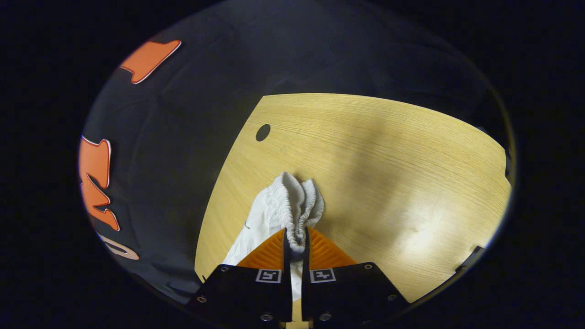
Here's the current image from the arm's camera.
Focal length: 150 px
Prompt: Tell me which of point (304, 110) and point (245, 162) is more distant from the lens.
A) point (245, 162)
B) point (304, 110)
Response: A) point (245, 162)

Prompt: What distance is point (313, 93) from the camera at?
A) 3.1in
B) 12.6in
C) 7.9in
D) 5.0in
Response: B) 12.6in

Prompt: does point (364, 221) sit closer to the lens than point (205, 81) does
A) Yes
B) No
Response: A) Yes

